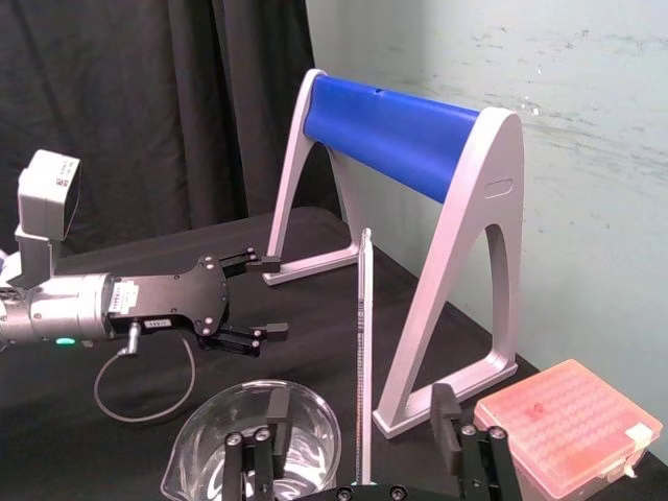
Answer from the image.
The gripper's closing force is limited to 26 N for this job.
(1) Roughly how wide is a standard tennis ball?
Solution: A standard tennis ball is about 6.7 centimetres across.
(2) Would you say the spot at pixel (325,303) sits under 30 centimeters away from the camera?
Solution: No
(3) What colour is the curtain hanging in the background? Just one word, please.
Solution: Black
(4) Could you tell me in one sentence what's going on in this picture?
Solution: A robot arm reaches in from the left over a dark table holding a clear glass vessel, a frame with a coloured panel across its top and a lidded plastic box, while a gripper at the bottom edge is near a thin upright rod.
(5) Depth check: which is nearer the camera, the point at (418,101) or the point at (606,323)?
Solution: point at (418,101)
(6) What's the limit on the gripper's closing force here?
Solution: 26 N
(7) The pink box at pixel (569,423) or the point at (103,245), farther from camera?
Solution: point at (103,245)
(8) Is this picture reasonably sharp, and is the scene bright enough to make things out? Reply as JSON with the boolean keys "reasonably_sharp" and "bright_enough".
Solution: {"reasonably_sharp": true, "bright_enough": true}
